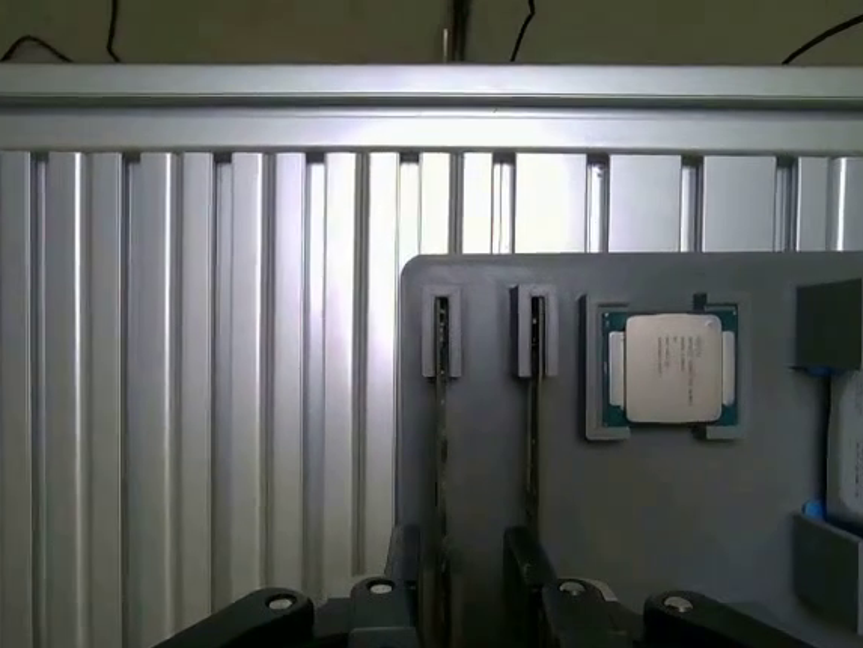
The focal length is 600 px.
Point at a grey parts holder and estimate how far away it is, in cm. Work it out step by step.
Position in the image: (664, 508)
Endpoints: (398, 471), (823, 471)
Apparent size = 823 − 398 = 425 px
Actual size ≈ 17.5 cm
Distance from the camera = focal length × actual size / apparent size = 600 × 17.5 / 425 = 24.7 cm
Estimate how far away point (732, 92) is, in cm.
24.6
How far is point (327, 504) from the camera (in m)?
0.26
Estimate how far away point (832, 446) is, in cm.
23.1
